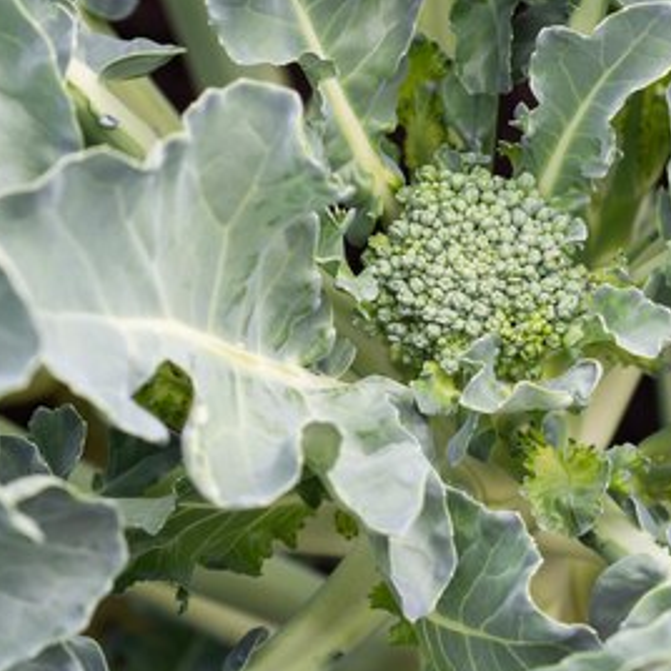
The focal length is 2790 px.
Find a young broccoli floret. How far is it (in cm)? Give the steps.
Location: (476, 271)
Opposite edges: (366, 256), (587, 286)
Span in the image = √((587 − 366)² + (286 − 256)²) = 223 px
Actual span ≈ 5.8 cm
Distance = focal length × actual span ÷ span in the image = 2790 × 5.8 ÷ 223 = 72.6 cm
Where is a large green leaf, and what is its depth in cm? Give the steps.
Location: (221, 314)
Opposite edges: (91, 153), (441, 584)
Span in the image = √((441 − 91)² + (584 − 153)²) = 555 px
Actual span ≈ 12.5 cm
Distance = focal length × actual span ÷ span in the image = 2790 × 12.5 ÷ 555 = 62.8 cm
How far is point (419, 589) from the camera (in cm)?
64.9
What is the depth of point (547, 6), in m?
0.780
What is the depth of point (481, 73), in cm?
75.1
